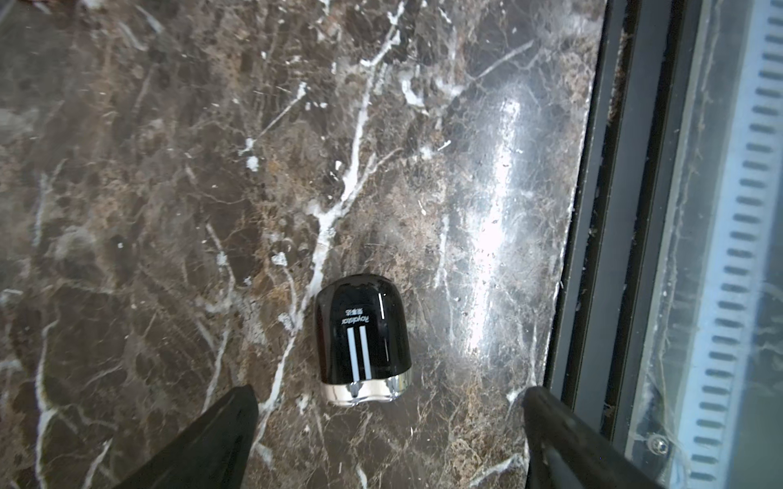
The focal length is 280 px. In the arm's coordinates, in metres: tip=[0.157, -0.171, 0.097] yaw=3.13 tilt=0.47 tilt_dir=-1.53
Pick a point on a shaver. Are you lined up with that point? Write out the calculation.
Shaver: at (360, 314)
Where the gripper would land: (391, 337)
Error right in the picture ≈ -0.018 m
Error up in the picture ≈ 0.012 m
Picture right, in the arm's axes = (cos(yaw), sin(yaw)) = (cos(3.13), sin(3.13)) = (-1.000, 0.012)
Picture up, in the arm's axes = (-sin(yaw), cos(yaw)) = (-0.012, -1.000)
Move = error right · picture right + error up · picture up = -0.018 · (-1.000, 0.012) + 0.012 · (-0.012, -1.000) = (0.018, -0.012) m
Goal = tip + move = (0.157, -0.171) + (0.018, -0.012) = (0.175, -0.183) m
Distance to move = √(0.018² + (-0.012)²) = 0.022 m
Lined up (within 0.02 m)? 0.022 ≥ 0.02, so no
